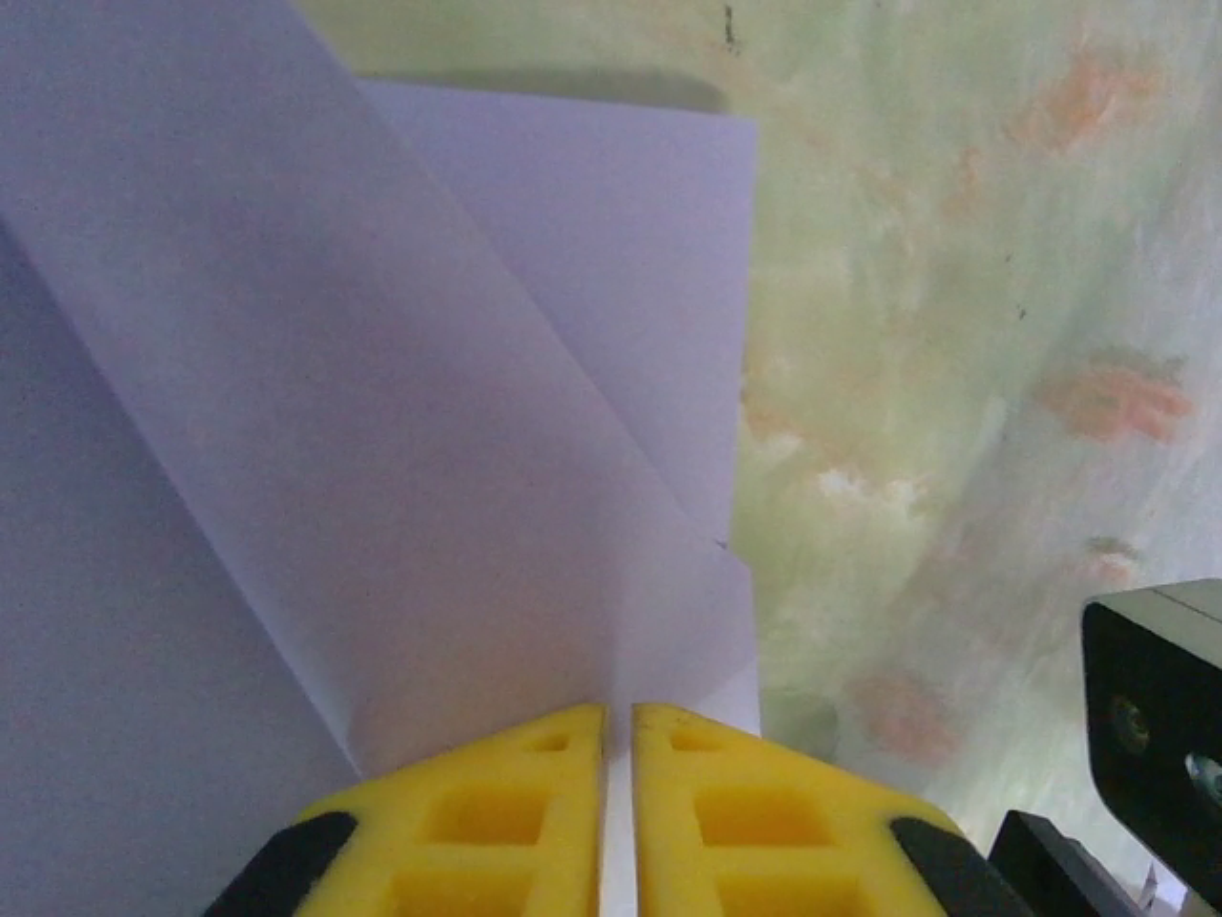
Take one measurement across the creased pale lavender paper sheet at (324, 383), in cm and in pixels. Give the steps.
Actual size ≈ 3.5 cm
Endpoints: (183, 495), (492, 252)
Size in pixels = √((492 − 183)² + (495 − 252)²) = 393 px
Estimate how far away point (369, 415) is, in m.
0.068
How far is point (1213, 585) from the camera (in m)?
0.129
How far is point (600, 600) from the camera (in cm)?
9.3
